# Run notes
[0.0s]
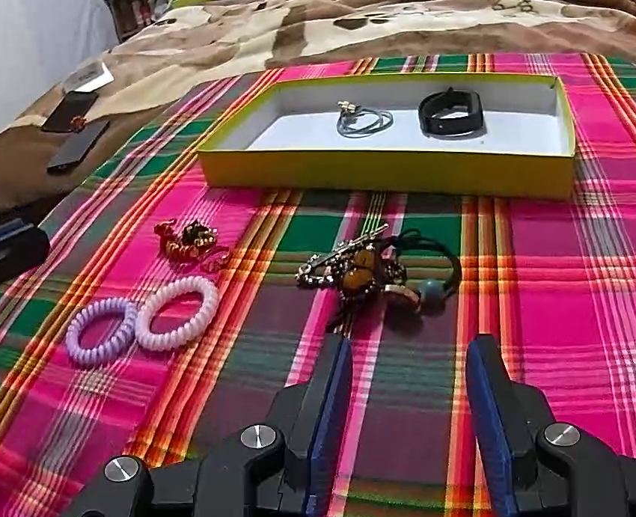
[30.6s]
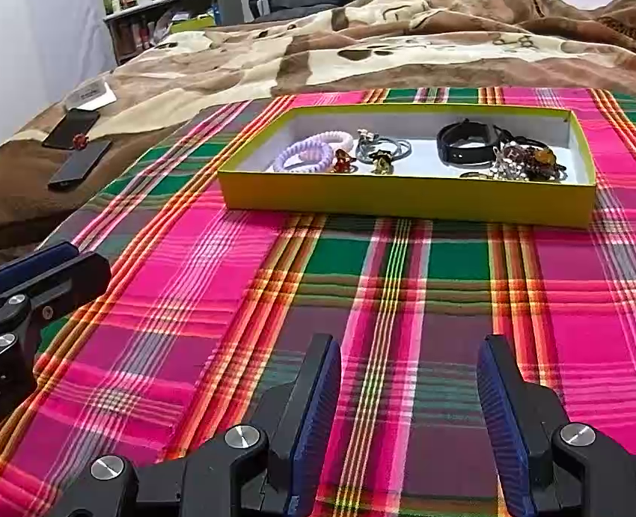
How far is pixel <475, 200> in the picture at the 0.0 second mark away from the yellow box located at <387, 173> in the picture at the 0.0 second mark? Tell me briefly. Best guess: 0.061 metres.
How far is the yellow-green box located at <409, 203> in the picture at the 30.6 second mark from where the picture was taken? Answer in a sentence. Its depth is about 0.306 metres.
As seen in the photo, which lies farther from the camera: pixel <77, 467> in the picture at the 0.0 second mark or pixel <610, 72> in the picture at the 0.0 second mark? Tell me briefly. Probably pixel <610, 72> in the picture at the 0.0 second mark.
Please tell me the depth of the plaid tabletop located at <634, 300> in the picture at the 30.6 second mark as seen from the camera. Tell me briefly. 0.210 metres.
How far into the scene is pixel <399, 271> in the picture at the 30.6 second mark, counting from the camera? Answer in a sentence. I'd estimate 0.273 metres.
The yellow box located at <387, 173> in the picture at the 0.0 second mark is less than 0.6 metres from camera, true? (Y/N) Y.
